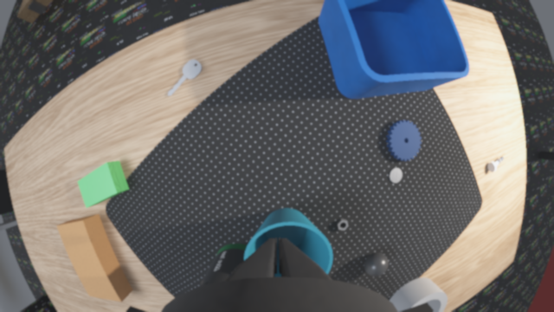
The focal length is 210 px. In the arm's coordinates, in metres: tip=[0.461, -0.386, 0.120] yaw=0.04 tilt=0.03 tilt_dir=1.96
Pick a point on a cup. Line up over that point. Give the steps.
Cup: pixel (294, 236)
Spot straight below the gripper: (278, 194)
Gap right in the picture ≈ 0.020 m
Gap up in the picture ≈ -0.054 m
Picture right, in the arm's axes = (cos(yaw), sin(yaw)) = (cos(0.04), sin(0.04)) = (0.999, 0.040)
Picture up, in the arm's axes = (-sin(yaw), cos(yaw)) = (-0.040, 0.999)
Move = gap right × picture right + gap up × picture up = 0.020 × (0.999, 0.040) + (-0.054) × (-0.040, 0.999) = (0.022, -0.053) m
Target = tip + move = (0.461, -0.386) + (0.022, -0.053) = (0.483, -0.439) m
Distance to move = √(0.022² + (-0.053)²) = 0.057 m
Already lined up (within 0.02 m)? 0.057 ≥ 0.02, so no
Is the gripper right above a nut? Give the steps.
Nut: pixel (342, 227)
Spot straight below the gripper: (278, 194)
Gap right in the picture ≈ 0.081 m
Gap up in the picture ≈ -0.045 m
Picture right, in the arm's axes = (cos(yaw), sin(yaw)) = (cos(0.04), sin(0.04)) = (0.999, 0.040)
Picture up, in the arm's axes = (-sin(yaw), cos(yaw)) = (-0.040, 0.999)
Move = gap right × picture right + gap up × picture up = 0.081 × (0.999, 0.040) + (-0.045) × (-0.040, 0.999) = (0.083, -0.042) m
Target = tip + move = (0.461, -0.386) + (0.083, -0.042) = (0.544, -0.428) m
Distance to move = √(0.083² + (-0.042)²) = 0.093 m
Lined up (within 0.02 m)? 0.093 ≥ 0.02, so no
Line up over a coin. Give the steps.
Coin: pixel (396, 175)
Spot straight below the gripper: (278, 194)
Gap right in the picture ≈ 0.155 m
Gap up in the picture ≈ 0.020 m
Picture right, in the arm's axes = (cos(yaw), sin(yaw)) = (cos(0.04), sin(0.04)) = (0.999, 0.040)
Picture up, in the arm's axes = (-sin(yaw), cos(yaw)) = (-0.040, 0.999)
Move = gap right × picture right + gap up × picture up = 0.155 × (0.999, 0.040) + 0.020 × (-0.040, 0.999) = (0.154, 0.026) m
Target = tip + move = (0.461, -0.386) + (0.154, 0.026) = (0.615, -0.360) m
Distance to move = √(0.154² + 0.026²) = 0.156 m
Already lined up (within 0.02 m)? 0.156 ≥ 0.02, so no
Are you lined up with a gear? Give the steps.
Gear: pixel (403, 140)
Spot straight below the gripper: (278, 194)
Gap right in the picture ≈ 0.161 m
Gap up in the picture ≈ 0.066 m
Picture right, in the arm's axes = (cos(yaw), sin(yaw)) = (cos(0.04), sin(0.04)) = (0.999, 0.040)
Picture up, in the arm's axes = (-sin(yaw), cos(yaw)) = (-0.040, 0.999)
Move = gap right × picture right + gap up × picture up = 0.161 × (0.999, 0.040) + 0.066 × (-0.040, 0.999) = (0.158, 0.072) m
Target = tip + move = (0.461, -0.386) + (0.158, 0.072) = (0.619, -0.314) m
Distance to move = √(0.158² + 0.072²) = 0.174 m
Lined up (within 0.02 m)? 0.174 ≥ 0.02, so no
